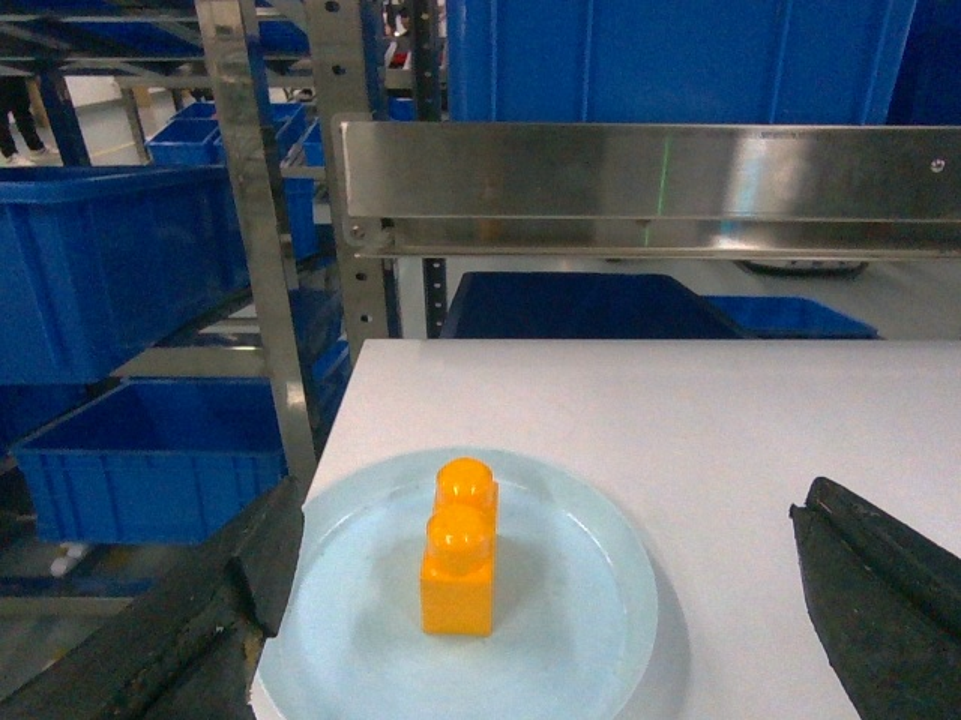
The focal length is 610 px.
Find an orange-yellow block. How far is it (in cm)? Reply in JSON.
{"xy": [455, 570], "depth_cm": 25.1}
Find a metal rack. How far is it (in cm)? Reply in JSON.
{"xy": [254, 225], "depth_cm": 59.5}
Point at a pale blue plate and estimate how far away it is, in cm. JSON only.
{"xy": [601, 599], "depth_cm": 28.8}
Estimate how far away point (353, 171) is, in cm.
45.6
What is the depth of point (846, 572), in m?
0.089
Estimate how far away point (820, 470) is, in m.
0.384
